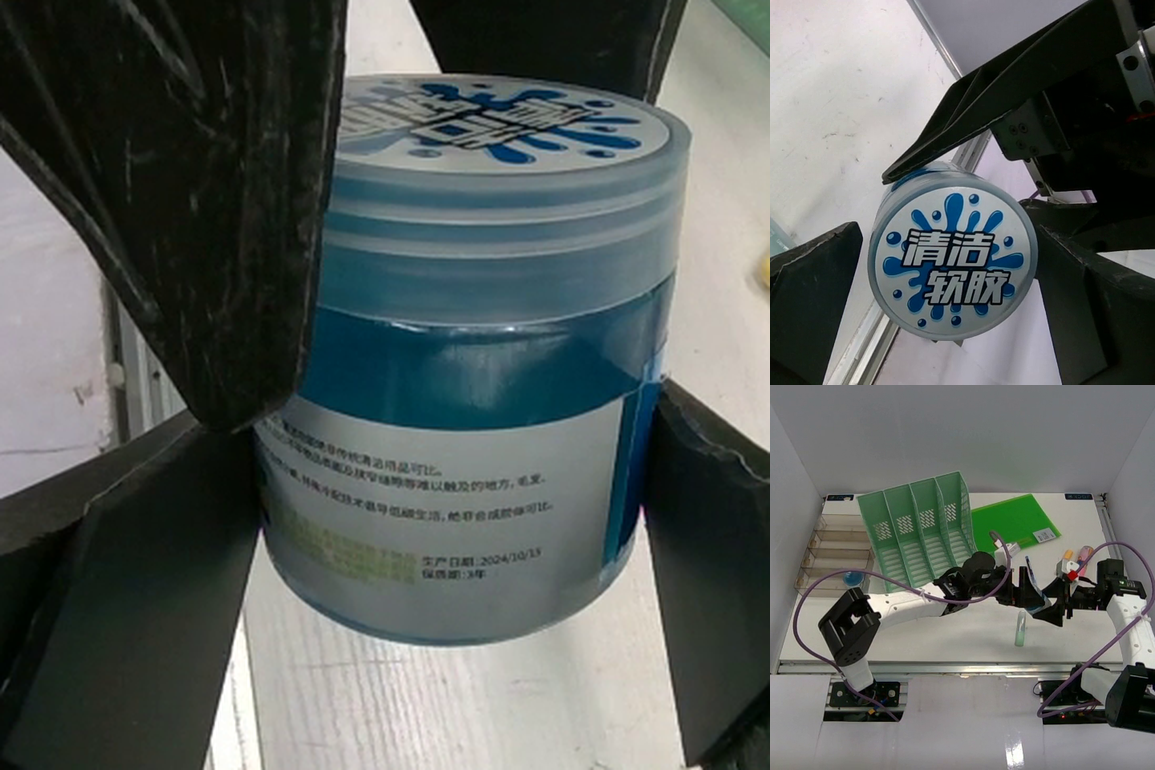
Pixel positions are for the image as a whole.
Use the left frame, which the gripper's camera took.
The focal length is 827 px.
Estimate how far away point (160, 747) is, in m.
0.095
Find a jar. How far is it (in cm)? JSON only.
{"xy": [472, 398], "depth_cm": 9.9}
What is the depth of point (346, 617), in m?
0.114
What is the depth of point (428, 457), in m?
0.102
